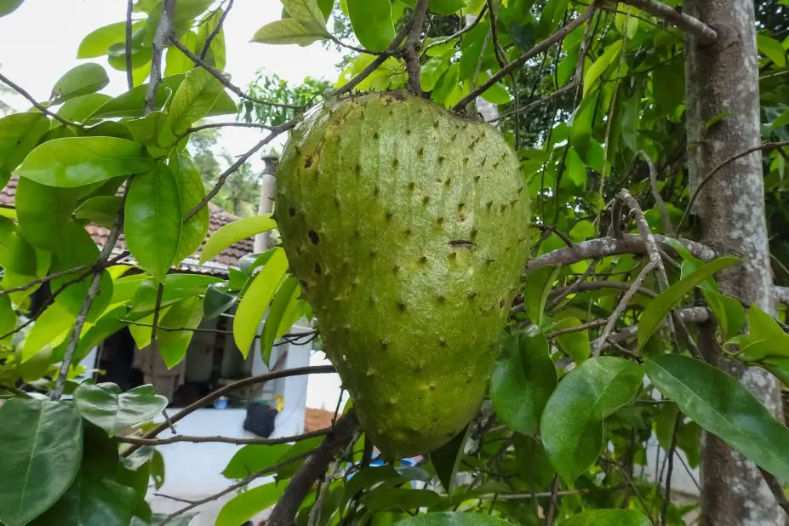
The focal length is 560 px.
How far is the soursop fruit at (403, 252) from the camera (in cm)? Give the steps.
Endpoints: (403, 91), (403, 457)
Actual size ~ 27.4 cm
Size in pixels = 457 - 91 = 366 px
Depth = focal length * actual size / size in pixels = 560 * 27.4 / 366 = 41.9 cm
